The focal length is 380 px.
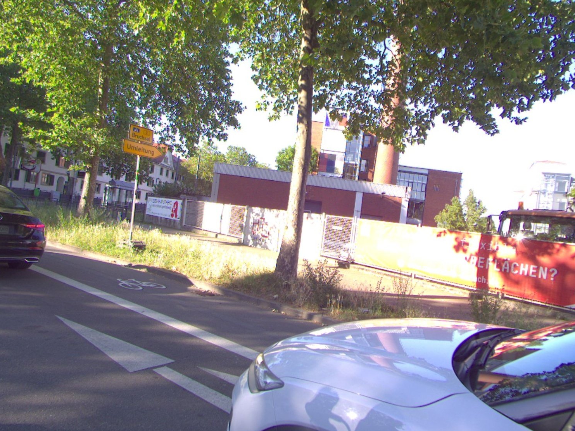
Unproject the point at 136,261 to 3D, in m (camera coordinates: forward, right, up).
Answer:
(9.53, -3.69, -1.08)

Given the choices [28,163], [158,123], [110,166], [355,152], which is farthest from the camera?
[355,152]

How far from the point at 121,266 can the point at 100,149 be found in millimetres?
7776

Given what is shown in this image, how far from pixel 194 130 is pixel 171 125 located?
2.36 m

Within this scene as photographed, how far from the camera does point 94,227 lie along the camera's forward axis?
49.8ft

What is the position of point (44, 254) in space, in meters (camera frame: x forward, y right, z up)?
(6.45, -3.97, -0.62)

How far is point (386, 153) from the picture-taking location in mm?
54011

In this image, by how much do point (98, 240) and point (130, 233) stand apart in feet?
8.13

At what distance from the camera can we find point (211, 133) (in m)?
20.4

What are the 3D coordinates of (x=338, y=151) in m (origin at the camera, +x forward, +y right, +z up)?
(54.11, 7.28, 8.70)

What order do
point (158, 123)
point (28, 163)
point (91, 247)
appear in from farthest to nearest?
point (28, 163)
point (158, 123)
point (91, 247)

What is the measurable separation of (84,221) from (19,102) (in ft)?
85.5

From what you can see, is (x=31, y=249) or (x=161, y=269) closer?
(x=31, y=249)

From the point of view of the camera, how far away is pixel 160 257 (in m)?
9.23

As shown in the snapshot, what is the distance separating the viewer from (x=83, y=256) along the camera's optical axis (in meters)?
10.3

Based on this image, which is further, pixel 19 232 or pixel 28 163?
pixel 28 163

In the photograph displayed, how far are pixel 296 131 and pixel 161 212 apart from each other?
20255 millimetres

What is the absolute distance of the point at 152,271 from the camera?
29.1 ft

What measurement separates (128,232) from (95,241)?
11.6 feet

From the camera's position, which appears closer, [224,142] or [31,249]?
[31,249]

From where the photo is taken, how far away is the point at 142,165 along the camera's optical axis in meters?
58.4

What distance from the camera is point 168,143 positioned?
65.9 ft

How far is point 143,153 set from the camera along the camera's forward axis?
1108 centimetres
